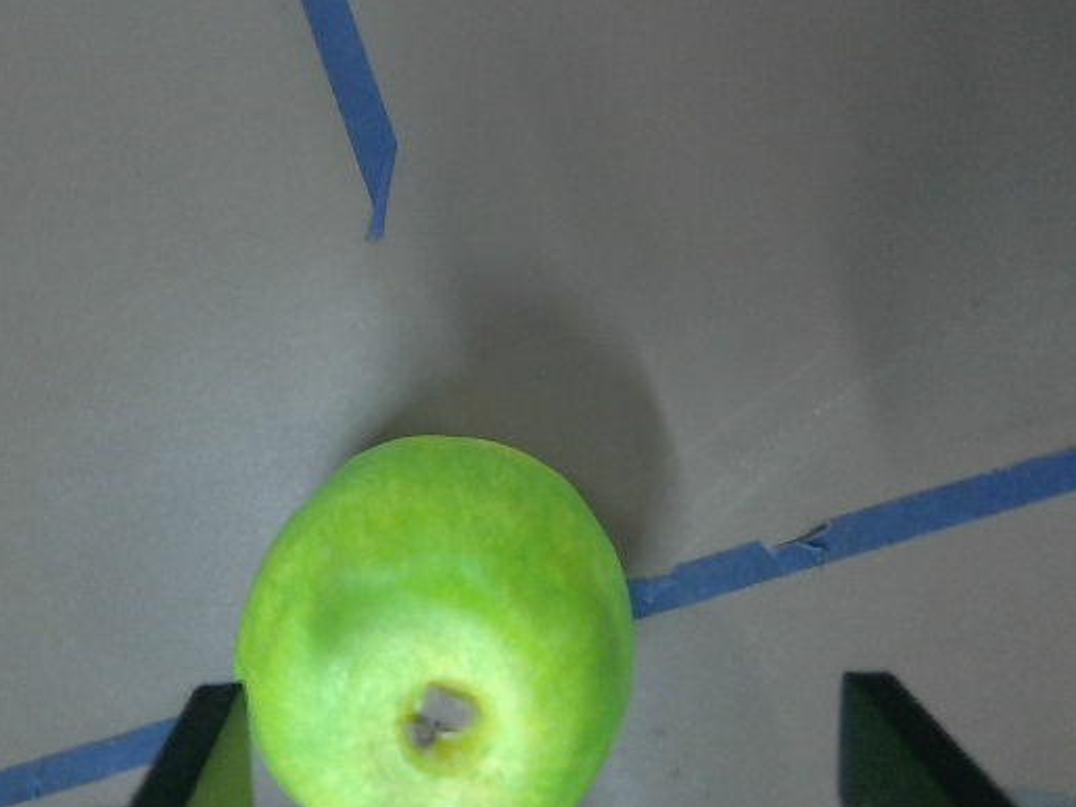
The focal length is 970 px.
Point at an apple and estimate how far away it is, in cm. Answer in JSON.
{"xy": [437, 642], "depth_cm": 16.4}
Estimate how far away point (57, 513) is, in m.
0.24
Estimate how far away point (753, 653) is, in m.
0.23
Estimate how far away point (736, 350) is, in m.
0.22
